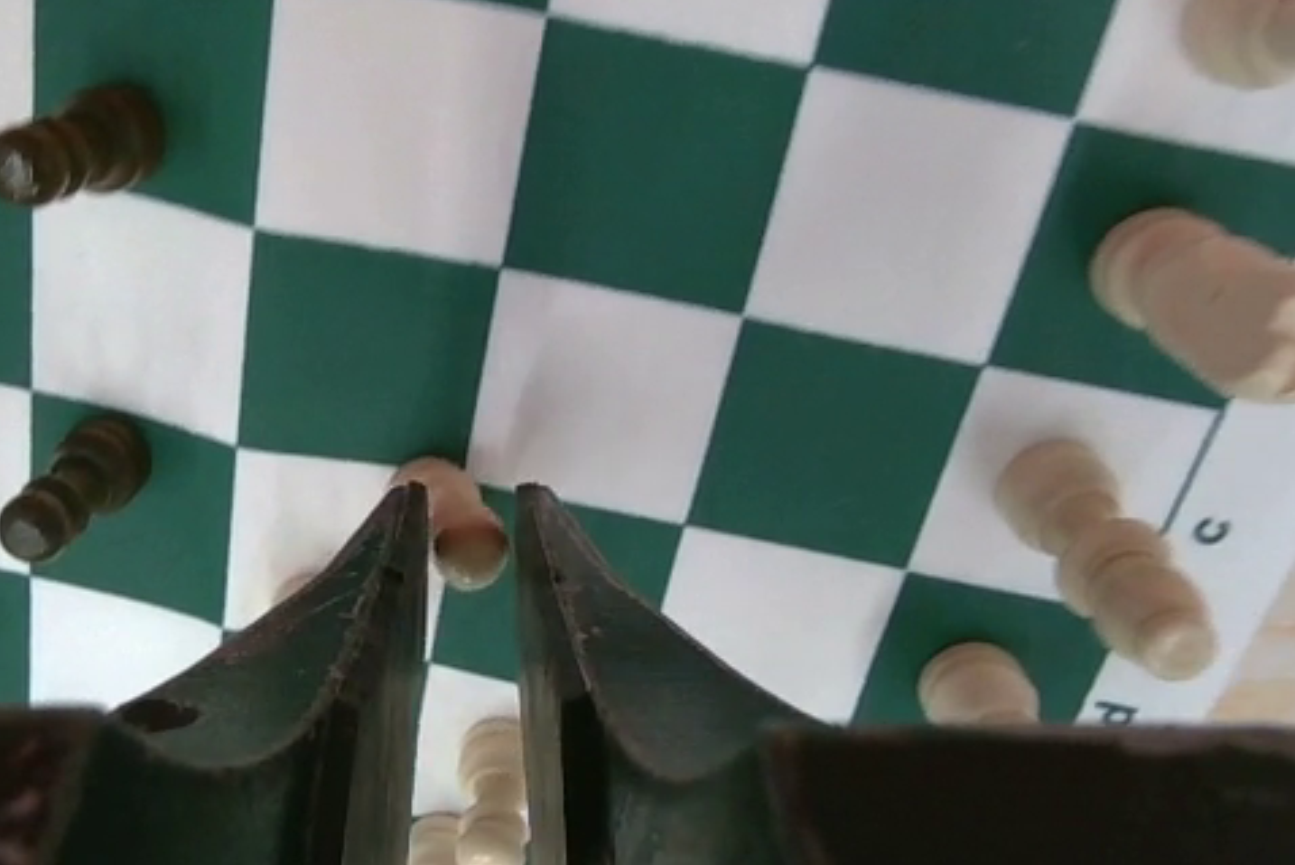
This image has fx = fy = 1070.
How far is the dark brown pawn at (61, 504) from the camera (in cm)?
16.7
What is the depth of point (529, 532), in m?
0.123
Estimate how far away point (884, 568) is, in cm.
17.3
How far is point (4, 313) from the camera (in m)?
0.170
